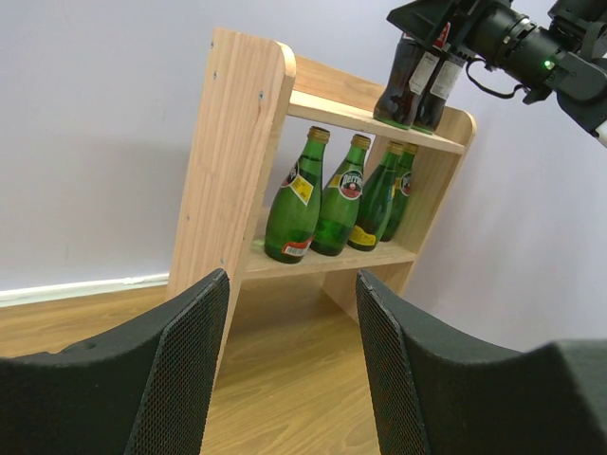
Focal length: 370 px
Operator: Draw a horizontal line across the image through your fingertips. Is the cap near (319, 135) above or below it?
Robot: Above.
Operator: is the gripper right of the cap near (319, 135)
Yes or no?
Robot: No.
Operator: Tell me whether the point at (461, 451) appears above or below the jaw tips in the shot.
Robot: Below.
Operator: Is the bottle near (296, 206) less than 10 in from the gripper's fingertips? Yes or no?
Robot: No.
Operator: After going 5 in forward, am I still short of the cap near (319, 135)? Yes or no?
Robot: Yes.
